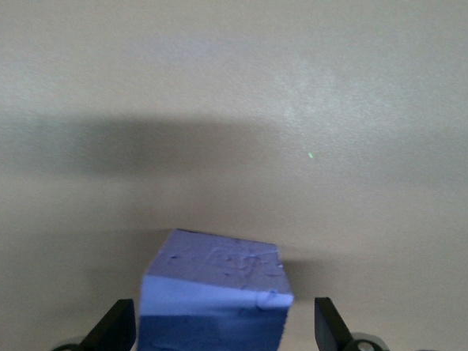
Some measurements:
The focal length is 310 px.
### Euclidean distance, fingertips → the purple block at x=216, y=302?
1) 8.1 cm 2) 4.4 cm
2

